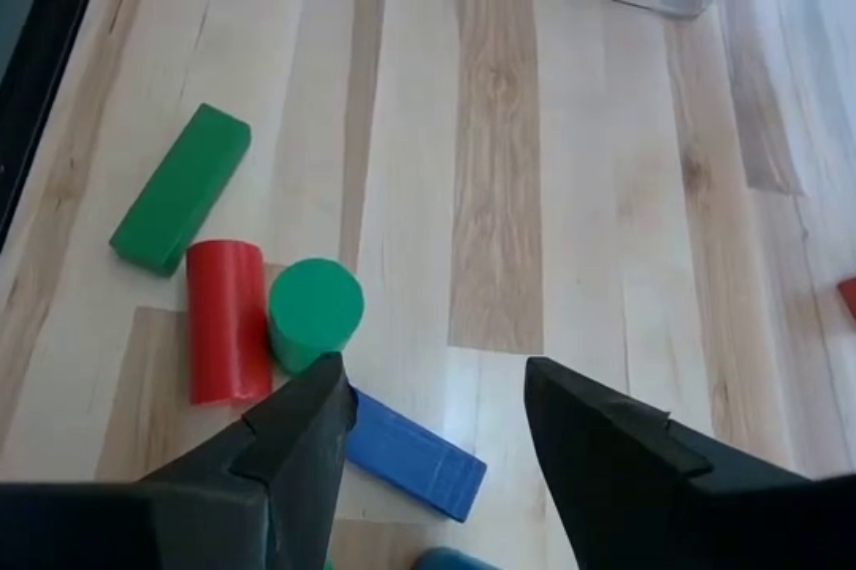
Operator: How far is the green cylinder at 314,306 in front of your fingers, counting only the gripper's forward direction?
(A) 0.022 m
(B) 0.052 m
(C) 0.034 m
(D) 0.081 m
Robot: B
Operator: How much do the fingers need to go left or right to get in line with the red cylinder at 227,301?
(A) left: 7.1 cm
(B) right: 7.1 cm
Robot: A
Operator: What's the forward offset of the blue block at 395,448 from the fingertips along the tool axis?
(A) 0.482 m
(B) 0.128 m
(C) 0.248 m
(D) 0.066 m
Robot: D
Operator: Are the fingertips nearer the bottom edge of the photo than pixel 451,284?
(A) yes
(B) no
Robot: A
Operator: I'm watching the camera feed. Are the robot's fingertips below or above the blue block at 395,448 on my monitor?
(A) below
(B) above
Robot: B
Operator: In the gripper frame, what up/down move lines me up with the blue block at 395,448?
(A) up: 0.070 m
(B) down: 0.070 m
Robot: B
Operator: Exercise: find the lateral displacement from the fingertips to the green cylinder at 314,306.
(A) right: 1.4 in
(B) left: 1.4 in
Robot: B
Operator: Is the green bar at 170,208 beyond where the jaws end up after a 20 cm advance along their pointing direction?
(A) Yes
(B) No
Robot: B
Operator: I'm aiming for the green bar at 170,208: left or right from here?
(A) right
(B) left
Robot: B
